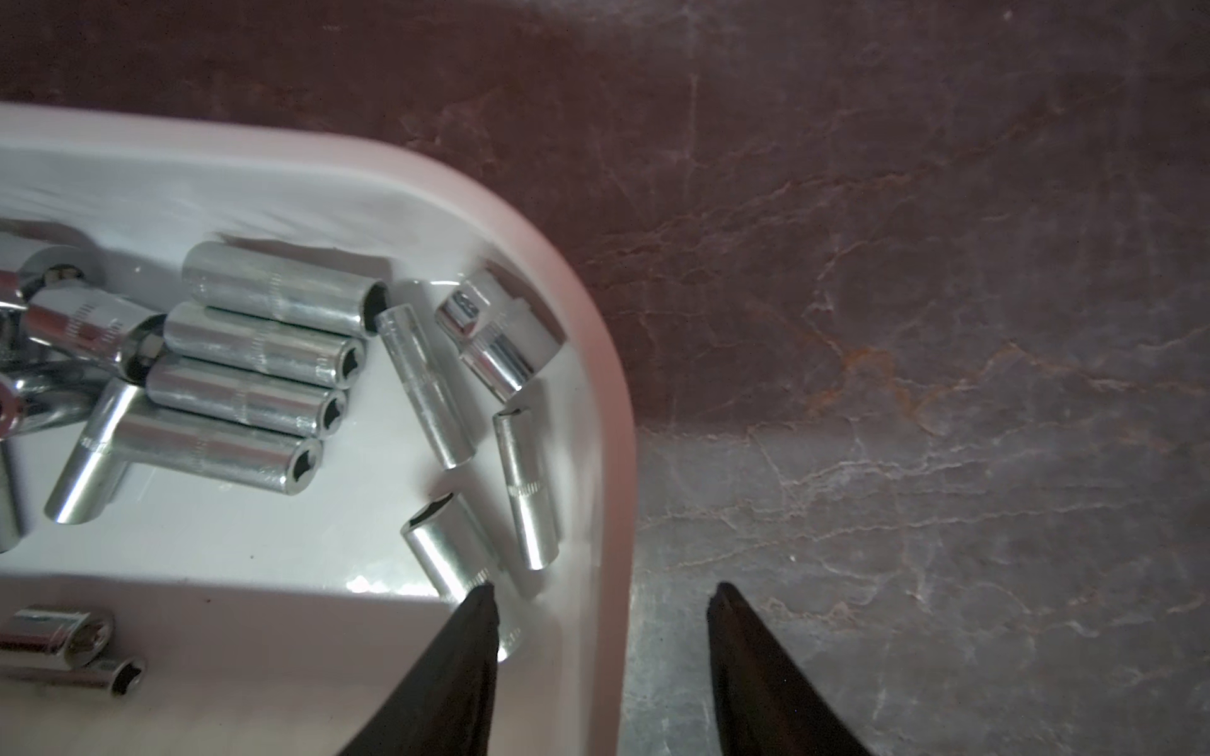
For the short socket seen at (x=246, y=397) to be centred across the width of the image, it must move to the right.
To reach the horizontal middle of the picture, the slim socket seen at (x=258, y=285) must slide right.
